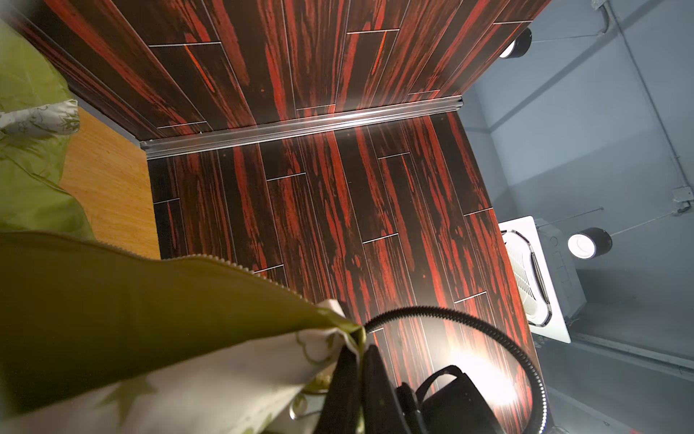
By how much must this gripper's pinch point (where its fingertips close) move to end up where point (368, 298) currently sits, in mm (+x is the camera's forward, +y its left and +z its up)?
(590, -30, -150)

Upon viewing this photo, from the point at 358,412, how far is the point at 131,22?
1.792 feet

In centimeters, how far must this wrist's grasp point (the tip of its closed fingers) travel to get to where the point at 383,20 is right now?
55.0

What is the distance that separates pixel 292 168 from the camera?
2.310ft

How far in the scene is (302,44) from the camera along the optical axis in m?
0.466

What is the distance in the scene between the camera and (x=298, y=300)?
0.105 metres

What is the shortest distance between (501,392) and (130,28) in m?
1.122

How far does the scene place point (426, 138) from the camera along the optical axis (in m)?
0.802

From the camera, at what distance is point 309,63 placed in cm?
51.6

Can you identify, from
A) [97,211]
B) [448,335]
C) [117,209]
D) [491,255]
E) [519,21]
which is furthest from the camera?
[491,255]

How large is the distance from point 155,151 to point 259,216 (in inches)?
11.81

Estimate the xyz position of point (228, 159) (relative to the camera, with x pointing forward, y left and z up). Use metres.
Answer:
(0.675, 0.359, 0.160)

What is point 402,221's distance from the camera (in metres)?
0.737

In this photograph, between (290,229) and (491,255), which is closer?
(290,229)

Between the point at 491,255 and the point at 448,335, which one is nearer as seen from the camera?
the point at 448,335

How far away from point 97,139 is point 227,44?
293mm

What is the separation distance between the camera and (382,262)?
70.7cm

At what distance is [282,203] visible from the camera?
0.683 metres

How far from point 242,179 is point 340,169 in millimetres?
277

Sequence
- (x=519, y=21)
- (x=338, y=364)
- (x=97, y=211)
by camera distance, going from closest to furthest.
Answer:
1. (x=338, y=364)
2. (x=97, y=211)
3. (x=519, y=21)

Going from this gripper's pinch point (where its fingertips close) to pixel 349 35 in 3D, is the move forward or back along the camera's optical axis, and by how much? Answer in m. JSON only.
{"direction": "forward", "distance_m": 0.378}

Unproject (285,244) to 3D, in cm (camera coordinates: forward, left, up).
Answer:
(66.6, 19.8, -6.0)

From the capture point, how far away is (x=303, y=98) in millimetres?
624

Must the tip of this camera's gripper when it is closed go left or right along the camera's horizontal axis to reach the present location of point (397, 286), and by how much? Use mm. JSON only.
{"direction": "right", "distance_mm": 115}

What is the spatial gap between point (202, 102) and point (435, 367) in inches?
34.03

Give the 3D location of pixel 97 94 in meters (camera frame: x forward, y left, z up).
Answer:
(0.457, 0.491, 0.223)
